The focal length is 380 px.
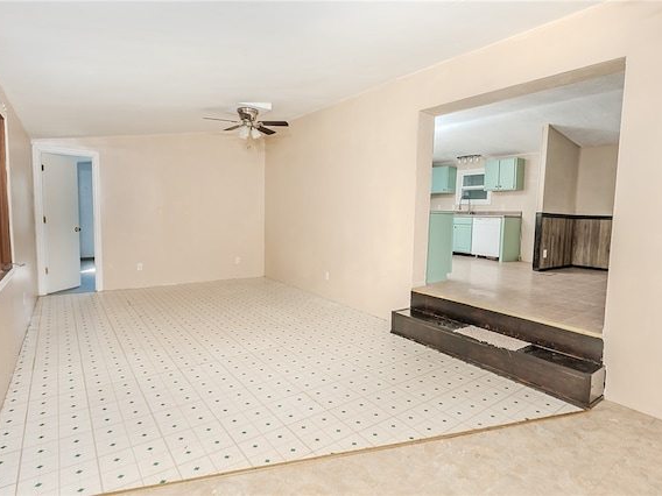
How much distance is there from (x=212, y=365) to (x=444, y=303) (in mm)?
2190

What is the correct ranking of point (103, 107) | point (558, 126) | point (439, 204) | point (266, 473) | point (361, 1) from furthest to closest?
point (439, 204) → point (558, 126) → point (103, 107) → point (361, 1) → point (266, 473)

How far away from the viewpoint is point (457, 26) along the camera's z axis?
2.71 metres

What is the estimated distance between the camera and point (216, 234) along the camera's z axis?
21.6 feet

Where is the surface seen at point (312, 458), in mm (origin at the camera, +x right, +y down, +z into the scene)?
(-90, 1053, 1912)

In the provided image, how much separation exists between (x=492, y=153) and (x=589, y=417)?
581 cm

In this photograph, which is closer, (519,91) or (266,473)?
(266,473)

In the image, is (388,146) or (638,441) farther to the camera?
(388,146)

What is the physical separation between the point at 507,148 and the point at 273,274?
477cm

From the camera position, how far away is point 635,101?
237 cm

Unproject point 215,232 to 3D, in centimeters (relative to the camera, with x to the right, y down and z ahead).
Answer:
(-198, -27, 656)

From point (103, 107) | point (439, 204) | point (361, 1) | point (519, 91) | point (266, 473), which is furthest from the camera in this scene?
point (439, 204)

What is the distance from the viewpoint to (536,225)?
5.87 m

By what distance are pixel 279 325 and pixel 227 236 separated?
2997 mm

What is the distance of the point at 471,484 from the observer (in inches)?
67.6

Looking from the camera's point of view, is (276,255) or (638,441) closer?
(638,441)

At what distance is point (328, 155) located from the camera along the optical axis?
5.20 m

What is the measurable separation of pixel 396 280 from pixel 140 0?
3.24 metres

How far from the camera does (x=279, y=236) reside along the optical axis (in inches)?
256

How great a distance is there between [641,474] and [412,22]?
2.90m

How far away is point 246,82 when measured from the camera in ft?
11.5

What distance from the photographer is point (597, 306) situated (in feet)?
11.1

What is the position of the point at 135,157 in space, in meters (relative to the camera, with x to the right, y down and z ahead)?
(-2.96, -1.37, 5.85)
